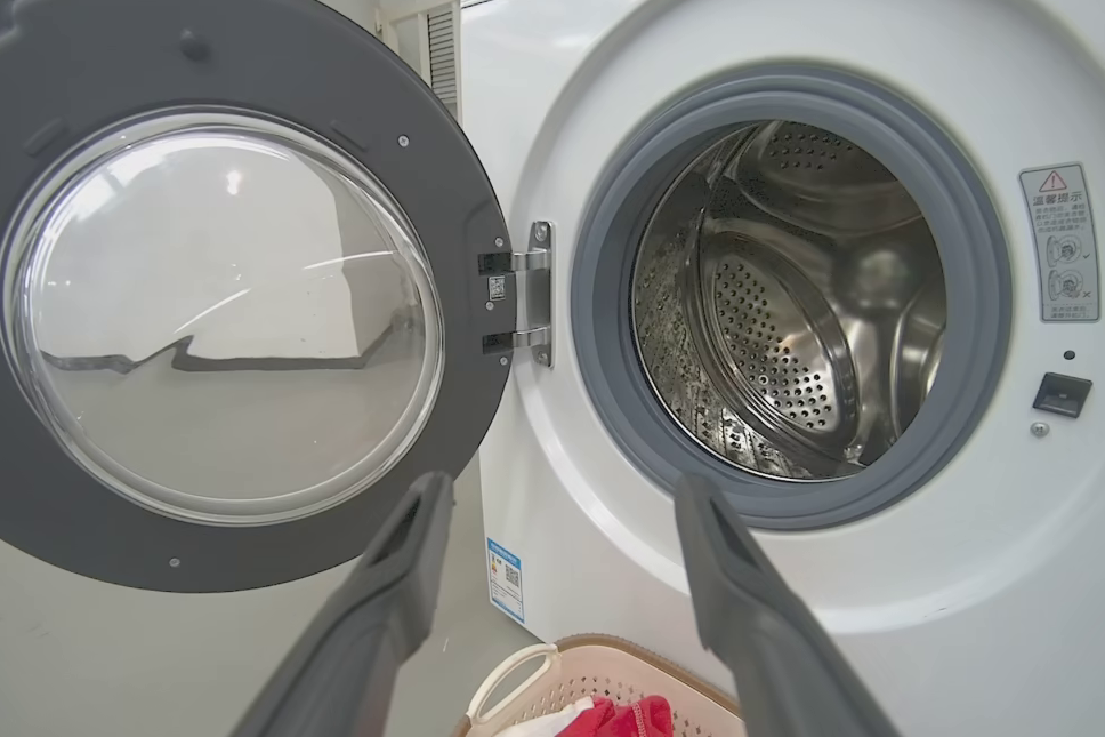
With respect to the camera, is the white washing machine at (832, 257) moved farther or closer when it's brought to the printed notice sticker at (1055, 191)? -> closer
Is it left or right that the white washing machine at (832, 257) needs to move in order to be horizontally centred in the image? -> left
